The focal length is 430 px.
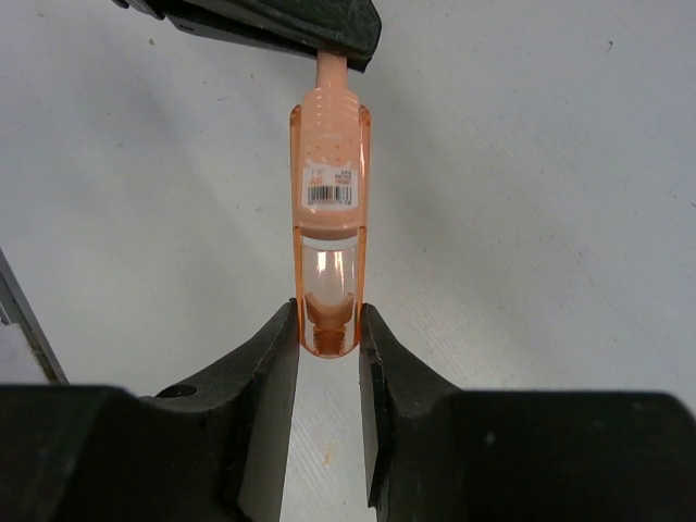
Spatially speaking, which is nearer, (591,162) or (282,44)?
(282,44)

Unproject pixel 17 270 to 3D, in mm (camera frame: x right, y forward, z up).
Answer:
(-282, 360, -2)

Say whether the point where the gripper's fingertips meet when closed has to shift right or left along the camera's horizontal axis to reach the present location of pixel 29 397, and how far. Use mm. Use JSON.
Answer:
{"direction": "left", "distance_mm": 19}

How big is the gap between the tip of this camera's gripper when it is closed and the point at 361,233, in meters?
0.032

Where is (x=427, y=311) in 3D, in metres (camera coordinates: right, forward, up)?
(0.061, 0.328, -0.034)

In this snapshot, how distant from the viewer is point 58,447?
0.101 feet

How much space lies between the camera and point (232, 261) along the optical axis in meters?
0.347

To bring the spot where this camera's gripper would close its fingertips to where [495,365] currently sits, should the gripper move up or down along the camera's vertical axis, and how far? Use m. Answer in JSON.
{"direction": "down", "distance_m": 0.057}

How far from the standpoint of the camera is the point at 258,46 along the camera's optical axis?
158 mm

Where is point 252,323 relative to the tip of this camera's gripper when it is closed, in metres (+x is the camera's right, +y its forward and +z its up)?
(-0.069, 0.186, -0.027)

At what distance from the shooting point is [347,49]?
135 mm

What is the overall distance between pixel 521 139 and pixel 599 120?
0.066 metres

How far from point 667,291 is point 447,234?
169 mm

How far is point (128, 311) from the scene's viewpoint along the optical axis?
1.132 ft

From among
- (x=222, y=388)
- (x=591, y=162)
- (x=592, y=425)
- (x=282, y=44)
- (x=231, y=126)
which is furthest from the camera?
(x=231, y=126)

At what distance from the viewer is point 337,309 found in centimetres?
13.7

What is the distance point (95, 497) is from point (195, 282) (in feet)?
1.084

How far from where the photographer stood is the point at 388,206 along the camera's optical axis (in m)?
0.346

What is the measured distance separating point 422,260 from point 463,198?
6.1 centimetres

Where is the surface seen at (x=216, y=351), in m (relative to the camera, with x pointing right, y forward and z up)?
(-0.103, 0.333, -0.066)

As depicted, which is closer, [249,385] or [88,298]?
[249,385]

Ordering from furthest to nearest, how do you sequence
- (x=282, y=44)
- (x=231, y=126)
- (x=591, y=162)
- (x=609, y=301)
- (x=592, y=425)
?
(x=231, y=126) > (x=591, y=162) > (x=609, y=301) > (x=282, y=44) > (x=592, y=425)

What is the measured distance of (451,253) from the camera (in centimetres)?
33.4

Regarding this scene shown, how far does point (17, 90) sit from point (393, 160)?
1.172 feet

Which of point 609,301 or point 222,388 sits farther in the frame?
point 609,301

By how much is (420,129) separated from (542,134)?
100mm

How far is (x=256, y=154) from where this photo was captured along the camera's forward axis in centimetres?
36.3
